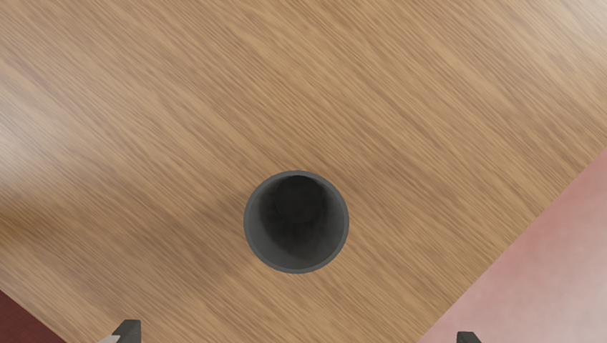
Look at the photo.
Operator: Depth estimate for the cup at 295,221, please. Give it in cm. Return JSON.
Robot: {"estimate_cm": 32.6}
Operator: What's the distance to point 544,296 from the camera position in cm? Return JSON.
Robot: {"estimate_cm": 74.3}
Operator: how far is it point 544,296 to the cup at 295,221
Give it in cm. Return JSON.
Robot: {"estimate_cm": 65.0}
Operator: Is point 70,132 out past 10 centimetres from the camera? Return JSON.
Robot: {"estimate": true}
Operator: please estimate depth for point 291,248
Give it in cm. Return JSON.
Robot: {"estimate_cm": 27.6}
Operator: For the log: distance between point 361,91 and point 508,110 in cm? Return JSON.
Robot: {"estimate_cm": 11.9}
